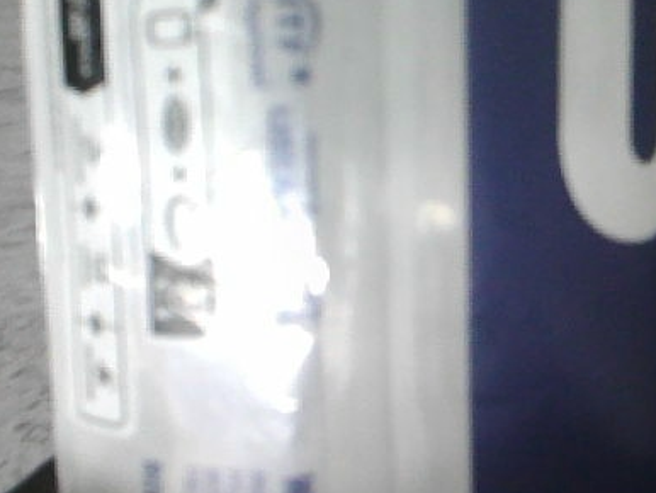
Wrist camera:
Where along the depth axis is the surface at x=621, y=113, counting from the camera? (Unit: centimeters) ~6.1 cm
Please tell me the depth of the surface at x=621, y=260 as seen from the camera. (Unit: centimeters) ~6.3 cm
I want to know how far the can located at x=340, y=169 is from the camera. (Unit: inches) ~2.2 in
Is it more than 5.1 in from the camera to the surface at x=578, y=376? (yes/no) No
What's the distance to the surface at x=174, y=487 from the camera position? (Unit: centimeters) ~6.3 cm
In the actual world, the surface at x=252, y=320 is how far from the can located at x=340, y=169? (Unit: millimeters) ~12 mm
